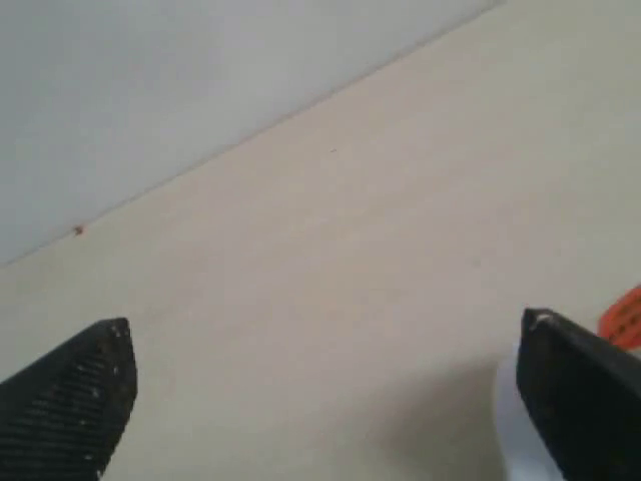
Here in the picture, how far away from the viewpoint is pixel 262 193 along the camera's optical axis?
0.995 feet

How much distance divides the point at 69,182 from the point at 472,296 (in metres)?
0.262

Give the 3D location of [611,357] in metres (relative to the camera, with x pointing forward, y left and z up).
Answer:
(0.091, -0.054, -0.025)

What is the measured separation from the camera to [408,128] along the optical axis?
28.4cm

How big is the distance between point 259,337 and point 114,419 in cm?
15.1

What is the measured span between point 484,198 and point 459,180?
1.7cm

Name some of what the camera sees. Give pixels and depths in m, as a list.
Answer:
- neck tag [626,314]: 0.193 m

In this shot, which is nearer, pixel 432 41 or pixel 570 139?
pixel 570 139

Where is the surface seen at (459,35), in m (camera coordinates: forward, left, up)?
(0.305, -0.086, 0.112)

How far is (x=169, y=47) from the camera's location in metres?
0.270

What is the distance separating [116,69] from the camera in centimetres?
27.2

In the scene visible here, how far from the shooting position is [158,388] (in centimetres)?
26.2

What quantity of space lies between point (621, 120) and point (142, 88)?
25.1 cm

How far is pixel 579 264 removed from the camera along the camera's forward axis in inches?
8.32

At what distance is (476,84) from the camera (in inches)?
11.06

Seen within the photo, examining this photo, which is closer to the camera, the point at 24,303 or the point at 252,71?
the point at 252,71

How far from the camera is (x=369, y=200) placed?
0.885 feet

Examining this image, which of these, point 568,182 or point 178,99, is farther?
point 178,99
